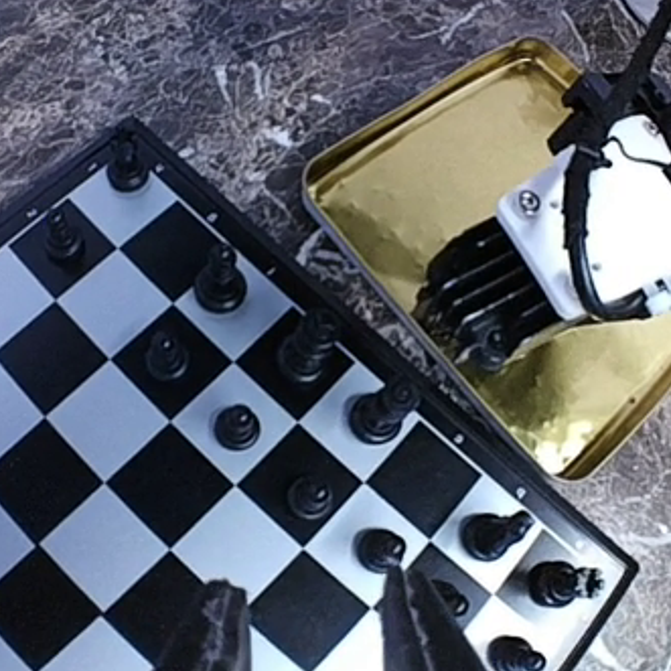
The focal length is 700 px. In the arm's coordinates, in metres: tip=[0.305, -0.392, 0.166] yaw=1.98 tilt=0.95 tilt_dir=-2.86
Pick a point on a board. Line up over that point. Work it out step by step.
Board: pixel (15, 505)
Going straight down, the gripper lands at: (246, 599)
Offset right in the picture ≈ -0.081 m
Offset up in the picture ≈ 0.027 m
Picture right, in the arm's axes = (cos(yaw), sin(yaw)) = (cos(1.98), sin(1.98)) = (-0.398, 0.917)
Picture up, in the arm's axes = (-sin(yaw), cos(yaw)) = (-0.917, -0.398)
Move = offset right · picture right + offset up · picture up = -0.081 · (-0.398, 0.917) + 0.027 · (-0.917, -0.398) = (0.007, -0.085) m
Target = tip + move = (0.305, -0.392) + (0.007, -0.085) = (0.312, -0.477) m
Distance to move = √(0.007² + (-0.085)²) = 0.085 m
Lined up before moving (within 0.02 m)? 0.085 ≥ 0.02, so no
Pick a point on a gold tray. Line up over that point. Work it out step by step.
Gold tray: pixel (424, 173)
Going straight down, the gripper lands at: (246, 599)
Offset right in the picture ≈ 0.078 m
Offset up in the picture ≈ 0.182 m
Picture right, in the arm's axes = (cos(yaw), sin(yaw)) = (cos(1.98), sin(1.98)) = (-0.398, 0.917)
Picture up, in the arm's axes = (-sin(yaw), cos(yaw)) = (-0.917, -0.398)
Move = offset right · picture right + offset up · picture up = 0.078 · (-0.398, 0.917) + 0.182 · (-0.917, -0.398) = (-0.198, -0.001) m
Target = tip + move = (0.305, -0.392) + (-0.198, -0.001) = (0.107, -0.393) m
Distance to move = √((-0.198)² + (-0.001)²) = 0.198 m
Lined up before moving (within 0.02 m)? 0.198 ≥ 0.02, so no
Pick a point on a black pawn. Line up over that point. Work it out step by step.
Black pawn: pixel (221, 284)
Going straight down, the gripper lands at: (246, 599)
Offset right in the picture ≈ -0.012 m
Offset up in the picture ≈ 0.112 m
Picture right, in the arm's axes = (cos(yaw), sin(yaw)) = (cos(1.98), sin(1.98)) = (-0.398, 0.917)
Picture up, in the arm's axes = (-sin(yaw), cos(yaw)) = (-0.917, -0.398)
Move = offset right · picture right + offset up · picture up = -0.012 · (-0.398, 0.917) + 0.112 · (-0.917, -0.398) = (-0.098, -0.056) m
Target = tip + move = (0.305, -0.392) + (-0.098, -0.056) = (0.207, -0.448) m
Distance to move = √((-0.098)² + (-0.056)²) = 0.113 m
Lined up before moving (within 0.02 m)? 0.113 ≥ 0.02, so no
